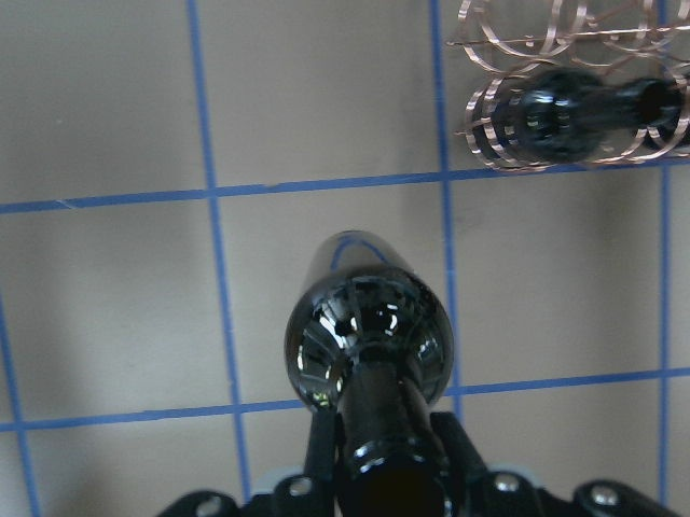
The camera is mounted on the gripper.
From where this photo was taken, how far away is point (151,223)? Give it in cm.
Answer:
about 52.4 cm
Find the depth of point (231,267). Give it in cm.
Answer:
about 53.3 cm
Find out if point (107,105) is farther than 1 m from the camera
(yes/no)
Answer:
no
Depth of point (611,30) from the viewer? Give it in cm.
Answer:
about 50.7 cm
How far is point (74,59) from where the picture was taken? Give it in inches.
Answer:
about 19.5 in
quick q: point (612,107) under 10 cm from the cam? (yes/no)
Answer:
no
